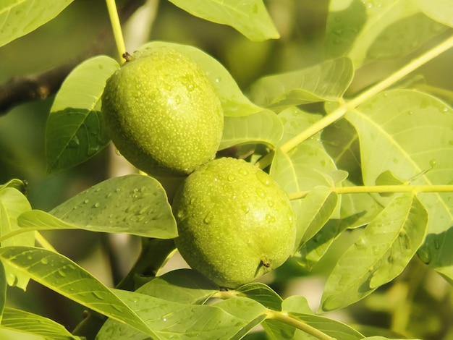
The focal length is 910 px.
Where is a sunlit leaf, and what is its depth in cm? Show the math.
Pixel: (413, 158)
Opposite edges: (388, 91), (452, 279)
Apparent size = √((452 − 388)² + (279 − 91)²) = 199 px
Real size ≈ 8.4 cm
Distance = focal length × real size / apparent size = 910 × 8.4 / 199 = 38.4 cm
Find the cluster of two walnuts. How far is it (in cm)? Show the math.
Pixel: (187, 147)
Opposite edges: (130, 58), (265, 270)
Apparent size = √((265 − 130)² + (270 − 58)²) = 251 px
Real size ≈ 9.3 cm
Distance = focal length × real size / apparent size = 910 × 9.3 / 251 = 33.7 cm
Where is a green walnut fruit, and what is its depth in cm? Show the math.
Pixel: (163, 112)
Opposite edges: (132, 57), (195, 167)
Apparent size = √((195 − 132)² + (167 − 57)²) = 127 px
Real size ≈ 4.6 cm
Distance = focal length × real size / apparent size = 910 × 4.6 / 127 = 33.0 cm
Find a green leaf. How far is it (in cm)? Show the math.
Pixel: (112, 209)
Opposite edges: (19, 218), (170, 206)
Apparent size = √((170 − 19)² + (218 − 206)²) = 151 px
Real size ≈ 5.0 cm
Distance = focal length × real size / apparent size = 910 × 5.0 / 151 = 30.1 cm
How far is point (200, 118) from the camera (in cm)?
33.6
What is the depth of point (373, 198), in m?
0.389
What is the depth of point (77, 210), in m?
0.313
